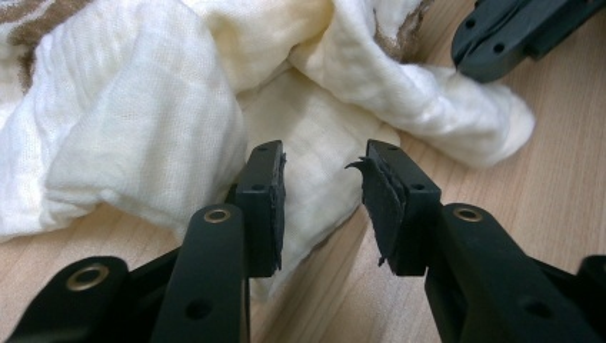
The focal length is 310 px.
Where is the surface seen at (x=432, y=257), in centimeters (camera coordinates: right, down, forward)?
(2.9, 1.9, 6.9)

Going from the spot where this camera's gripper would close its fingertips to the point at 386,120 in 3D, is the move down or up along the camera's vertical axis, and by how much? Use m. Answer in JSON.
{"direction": "up", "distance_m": 0.021}

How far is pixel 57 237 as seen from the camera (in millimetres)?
97

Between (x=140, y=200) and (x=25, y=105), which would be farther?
(x=25, y=105)

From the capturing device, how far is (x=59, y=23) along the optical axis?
10.1 centimetres

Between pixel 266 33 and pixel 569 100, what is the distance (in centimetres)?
14.3

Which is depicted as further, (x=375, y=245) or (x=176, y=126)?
(x=375, y=245)

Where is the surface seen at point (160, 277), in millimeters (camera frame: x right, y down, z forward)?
(-29, 21, 62)

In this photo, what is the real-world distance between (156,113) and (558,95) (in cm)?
17.0

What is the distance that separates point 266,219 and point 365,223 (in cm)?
5.1

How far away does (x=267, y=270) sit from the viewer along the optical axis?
6.9 cm

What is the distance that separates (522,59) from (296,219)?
3.81 inches

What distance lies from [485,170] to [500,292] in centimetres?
8.9

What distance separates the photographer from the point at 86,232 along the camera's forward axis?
0.324 ft

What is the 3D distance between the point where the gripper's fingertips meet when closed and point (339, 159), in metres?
0.010

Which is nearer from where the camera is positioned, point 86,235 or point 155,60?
point 155,60

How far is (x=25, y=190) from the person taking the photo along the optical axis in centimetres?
9.1

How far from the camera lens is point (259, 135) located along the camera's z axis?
119 millimetres

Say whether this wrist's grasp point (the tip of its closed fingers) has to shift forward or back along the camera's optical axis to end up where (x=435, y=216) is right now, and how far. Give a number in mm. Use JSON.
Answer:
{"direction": "back", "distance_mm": 44}

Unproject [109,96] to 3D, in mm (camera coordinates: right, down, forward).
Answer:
(-47, -18, 74)

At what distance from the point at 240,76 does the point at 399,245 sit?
73mm

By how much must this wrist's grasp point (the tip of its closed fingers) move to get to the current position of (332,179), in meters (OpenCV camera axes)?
(0.001, 0.001, 0.003)

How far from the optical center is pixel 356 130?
0.404ft

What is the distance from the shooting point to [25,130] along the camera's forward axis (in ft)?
0.306

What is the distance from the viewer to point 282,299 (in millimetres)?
97
